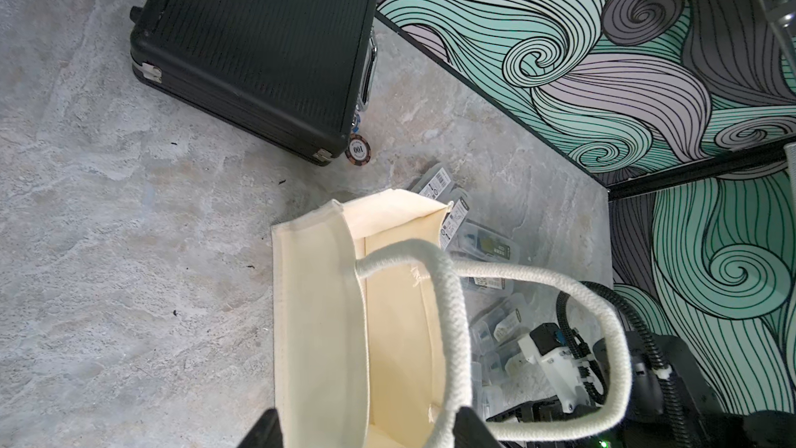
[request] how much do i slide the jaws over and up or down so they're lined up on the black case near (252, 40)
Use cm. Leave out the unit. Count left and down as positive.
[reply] (+11.6, -9.4)
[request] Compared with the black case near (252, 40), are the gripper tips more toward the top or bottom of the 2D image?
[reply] bottom
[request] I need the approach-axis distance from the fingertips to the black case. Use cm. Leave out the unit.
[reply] 31.7
